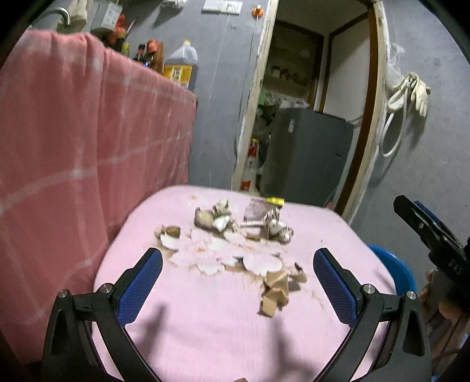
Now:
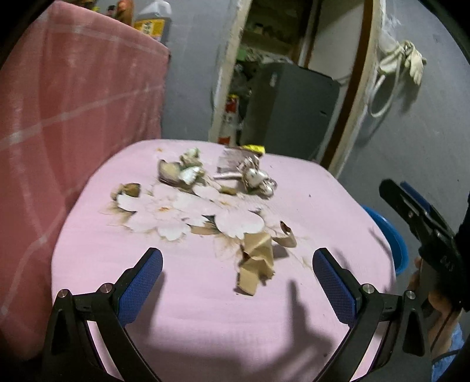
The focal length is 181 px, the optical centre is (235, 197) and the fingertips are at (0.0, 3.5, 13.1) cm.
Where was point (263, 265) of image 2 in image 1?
[280, 295]
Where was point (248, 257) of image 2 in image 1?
[270, 288]
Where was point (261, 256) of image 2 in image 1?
[280, 287]
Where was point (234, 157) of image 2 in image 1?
[258, 208]
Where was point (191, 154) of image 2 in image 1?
[222, 205]
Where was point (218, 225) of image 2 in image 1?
[245, 265]
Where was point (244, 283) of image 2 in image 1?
[266, 307]
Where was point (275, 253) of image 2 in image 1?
[290, 286]
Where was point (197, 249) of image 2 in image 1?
[229, 282]
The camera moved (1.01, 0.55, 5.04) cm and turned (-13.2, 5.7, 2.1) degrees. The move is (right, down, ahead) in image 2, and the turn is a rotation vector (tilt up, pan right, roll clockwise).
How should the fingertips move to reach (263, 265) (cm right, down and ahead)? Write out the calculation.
Same point in image 1: (280, 295)
Lens distortion: too large to triangulate
Depth ≈ 13.2 cm
Right of the camera ≈ 2.1 cm
Down from the camera ≈ 5.2 cm
From the fingertips = (right, down, depth) − fingertips = (2.1, 5.2, 13.2) − (0.0, 3.5, 13.1) = (2.1, 1.7, 0.1) cm
Is that point where the fingertips would close? maybe
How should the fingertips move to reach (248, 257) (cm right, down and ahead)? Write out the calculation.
Same point in image 1: (270, 288)
Lens distortion: too large to triangulate
Depth ≈ 13.9 cm
Right of the camera = (x − centre x) × depth ÷ focal length = (248 − 235) × 13.9 ÷ 181 = 1.0 cm
Down from the camera = (y − centre y) × depth ÷ focal length = (257 − 197) × 13.9 ÷ 181 = 4.6 cm
From the fingertips = (right, down, depth) − fingertips = (1.0, 4.6, 13.9) − (0.0, 3.5, 13.1) = (1.0, 1.1, 0.8) cm
Is that point where the fingertips would close? maybe
